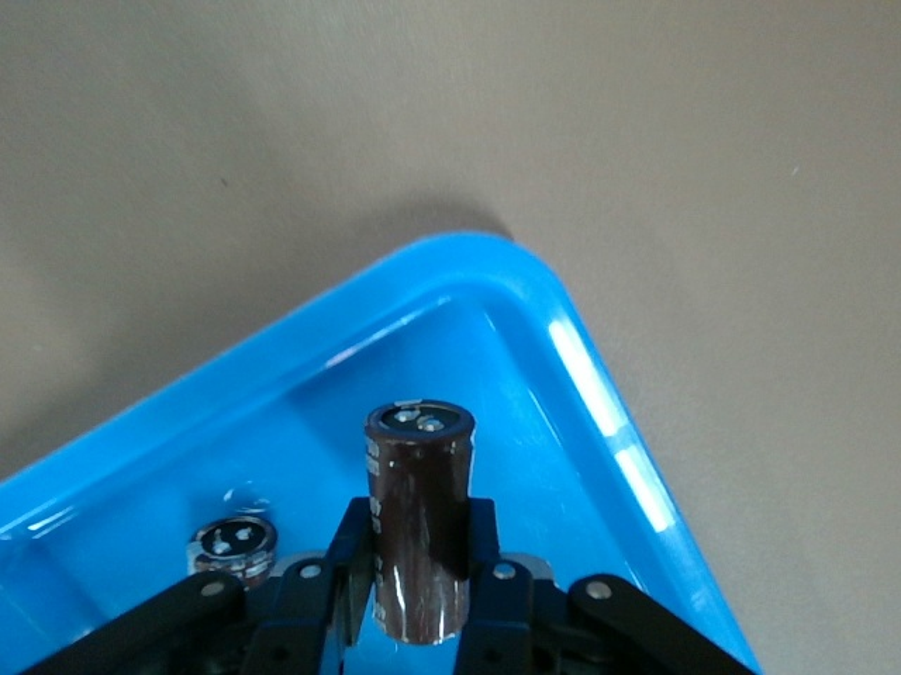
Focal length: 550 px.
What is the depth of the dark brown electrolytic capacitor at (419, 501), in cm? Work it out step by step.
Real size ≈ 6.5 cm
Endpoints: (419, 401), (419, 643)
Apparent size = 643 - 401 = 242 px
Distance from the camera = focal length · real size / apparent size = 550 · 6.5 / 242 = 14.8 cm
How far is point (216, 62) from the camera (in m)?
0.170
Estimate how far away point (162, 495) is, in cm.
20.0
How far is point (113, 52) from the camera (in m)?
0.167
